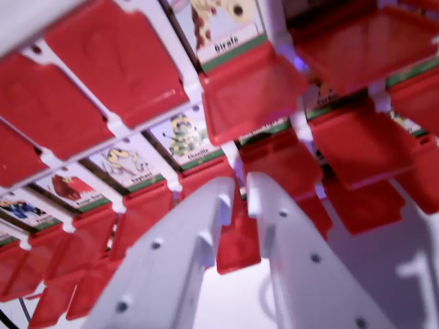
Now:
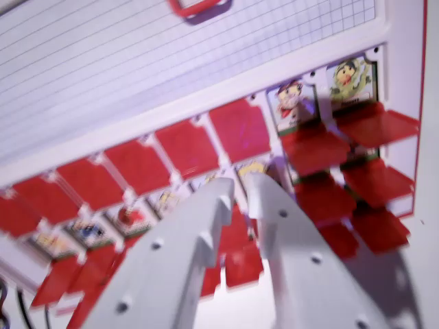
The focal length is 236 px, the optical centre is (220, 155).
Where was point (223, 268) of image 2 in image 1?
hidden
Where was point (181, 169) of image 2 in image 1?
[119, 113]
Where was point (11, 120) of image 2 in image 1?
out of view
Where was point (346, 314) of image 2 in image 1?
on the gripper
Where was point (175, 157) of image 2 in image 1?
[102, 89]
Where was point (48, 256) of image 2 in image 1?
out of view
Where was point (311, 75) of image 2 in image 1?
out of view
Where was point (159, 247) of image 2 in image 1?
on the gripper
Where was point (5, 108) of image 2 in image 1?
out of view
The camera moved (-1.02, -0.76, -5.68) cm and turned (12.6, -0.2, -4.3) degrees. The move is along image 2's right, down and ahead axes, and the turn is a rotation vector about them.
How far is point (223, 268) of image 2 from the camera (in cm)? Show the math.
Same point in image 1: hidden, so can't triangulate
Depth by eye ≈ 18.7 cm
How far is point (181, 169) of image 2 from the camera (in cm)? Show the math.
Same point in image 1: (119, 113)
Lens distortion: small
With the camera's turn undone = (119, 113) rotated by (-12.6, 0.2, 4.3) degrees = (123, 158)
Disparity in x = 123 - 181 = -58 px
Pixels from centre = 123 - 220 = -97 px
Depth = (focal length · move right - pixels from centre · move ahead) / disparity = (236 · (-1.02) - (-97) · (-5.68)) / (-58) = (-240.72 - 550.96) / (-58) = -791.68 / (-58) = 13.6 cm
